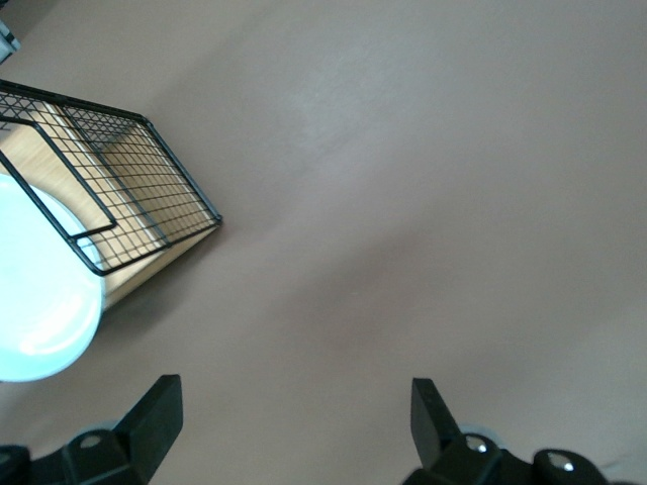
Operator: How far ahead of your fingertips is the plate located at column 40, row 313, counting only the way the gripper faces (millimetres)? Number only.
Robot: 185
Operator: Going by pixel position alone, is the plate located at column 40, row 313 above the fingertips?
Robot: yes
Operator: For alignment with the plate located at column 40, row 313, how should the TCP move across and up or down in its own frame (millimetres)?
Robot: left 243, then down 24
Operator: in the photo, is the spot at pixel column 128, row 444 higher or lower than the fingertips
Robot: lower
